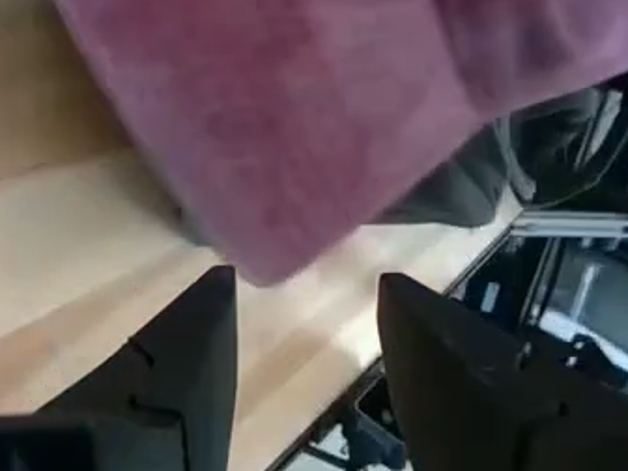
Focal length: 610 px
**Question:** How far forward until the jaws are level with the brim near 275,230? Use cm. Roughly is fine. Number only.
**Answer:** 7

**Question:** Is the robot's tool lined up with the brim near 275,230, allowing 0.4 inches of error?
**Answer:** No.

